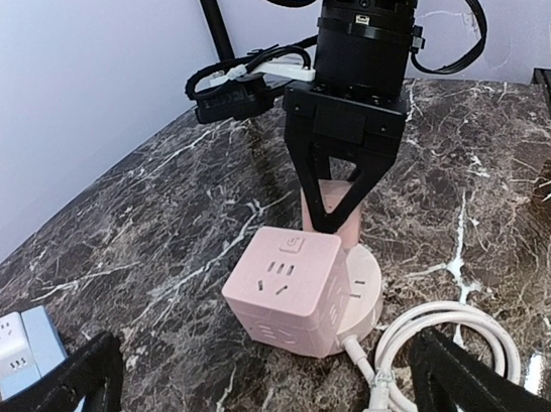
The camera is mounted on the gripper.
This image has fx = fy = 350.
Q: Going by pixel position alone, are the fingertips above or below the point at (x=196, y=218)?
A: Below.
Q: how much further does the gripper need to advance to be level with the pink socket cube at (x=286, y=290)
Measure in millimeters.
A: 79 millimetres.
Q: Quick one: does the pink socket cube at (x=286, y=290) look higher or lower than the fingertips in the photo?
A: Higher.
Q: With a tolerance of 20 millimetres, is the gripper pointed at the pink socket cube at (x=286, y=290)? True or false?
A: False.
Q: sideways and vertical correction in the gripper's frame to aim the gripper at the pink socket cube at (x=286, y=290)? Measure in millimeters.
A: Right by 10 millimetres; down by 48 millimetres.
